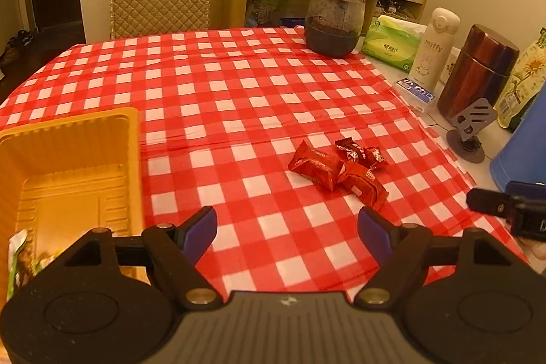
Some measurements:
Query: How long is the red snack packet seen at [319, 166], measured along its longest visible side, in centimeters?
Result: 6.0 cm
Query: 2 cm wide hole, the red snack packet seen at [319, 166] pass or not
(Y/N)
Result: N
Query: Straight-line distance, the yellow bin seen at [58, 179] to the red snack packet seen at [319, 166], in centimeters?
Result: 33.5 cm
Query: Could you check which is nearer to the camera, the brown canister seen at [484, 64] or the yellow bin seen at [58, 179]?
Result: the yellow bin
